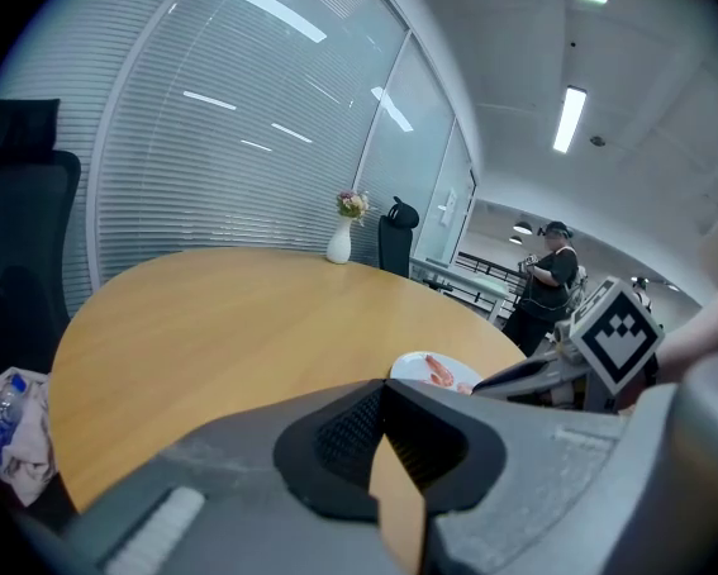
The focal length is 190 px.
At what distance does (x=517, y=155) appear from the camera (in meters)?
2.378

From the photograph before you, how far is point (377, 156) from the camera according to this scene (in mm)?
1027

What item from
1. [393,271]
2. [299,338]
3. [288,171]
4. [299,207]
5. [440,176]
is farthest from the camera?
[440,176]

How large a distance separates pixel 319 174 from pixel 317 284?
627 mm

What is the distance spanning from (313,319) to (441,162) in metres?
2.087

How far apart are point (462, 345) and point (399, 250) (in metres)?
0.976

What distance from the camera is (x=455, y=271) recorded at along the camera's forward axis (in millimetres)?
1627

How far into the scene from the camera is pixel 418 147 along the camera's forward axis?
126.3 cm

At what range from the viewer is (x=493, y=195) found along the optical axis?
9.361 ft

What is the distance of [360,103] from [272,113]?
508 mm

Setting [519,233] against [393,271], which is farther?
[519,233]

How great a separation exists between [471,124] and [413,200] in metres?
1.753

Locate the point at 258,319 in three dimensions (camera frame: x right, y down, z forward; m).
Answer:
(-0.159, 0.052, 0.287)

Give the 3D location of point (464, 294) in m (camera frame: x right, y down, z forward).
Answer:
(2.211, 0.161, 3.672)

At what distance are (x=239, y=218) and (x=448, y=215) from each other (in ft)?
8.218

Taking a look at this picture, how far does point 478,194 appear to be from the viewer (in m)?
3.021

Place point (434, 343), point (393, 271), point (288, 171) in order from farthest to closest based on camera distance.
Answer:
point (393, 271) > point (288, 171) > point (434, 343)

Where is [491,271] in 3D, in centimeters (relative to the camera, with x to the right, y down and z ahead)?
(263.8, -30.2, 327.0)

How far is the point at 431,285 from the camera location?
4.663ft

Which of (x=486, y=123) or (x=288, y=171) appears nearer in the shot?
(x=288, y=171)

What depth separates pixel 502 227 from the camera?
10.789 ft

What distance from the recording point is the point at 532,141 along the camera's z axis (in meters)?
1.964

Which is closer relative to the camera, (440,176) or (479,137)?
(440,176)
